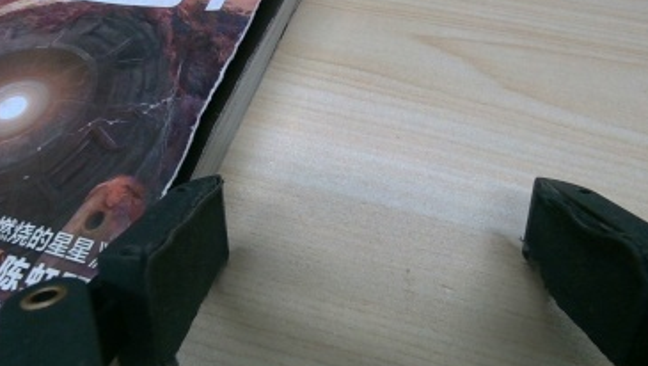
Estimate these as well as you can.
Question: If you measured straight from pixel (299, 182) to pixel (242, 301) with a ruler, what would you get? Roughly is fine. Reply in plain English.
Answer: Roughly 4 cm in a straight line.

Question: Pixel (4, 71) vs pixel (524, 153): is the first one nearer the camera?
Answer: no

Question: Find the real distance, not the image one, between pixel (249, 153) and pixel (466, 178). Roughly is fine. Reply in plain English.
Answer: About 6 cm apart.

Question: Give an estimate of the distance between pixel (524, 153) and pixel (423, 189). Roughly is fine. Reply in plain English.
Answer: About 3 cm apart.

Question: please estimate depth for pixel (466, 178)
Roughly is fine. Reply in plain English.
Answer: Around 11 cm.

